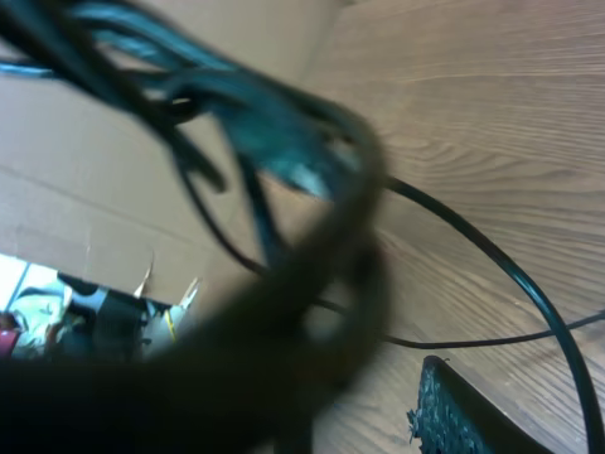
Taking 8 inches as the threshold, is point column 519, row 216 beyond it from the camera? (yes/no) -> Yes.
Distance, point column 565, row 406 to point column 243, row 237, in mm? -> Approx. 641 millimetres.
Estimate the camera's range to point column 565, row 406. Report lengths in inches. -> Approx. 10.9 inches.
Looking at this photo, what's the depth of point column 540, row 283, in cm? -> Approx. 32.3 centimetres.
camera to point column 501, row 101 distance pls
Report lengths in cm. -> Approx. 42.4 centimetres.
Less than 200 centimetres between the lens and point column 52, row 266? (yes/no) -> Yes.
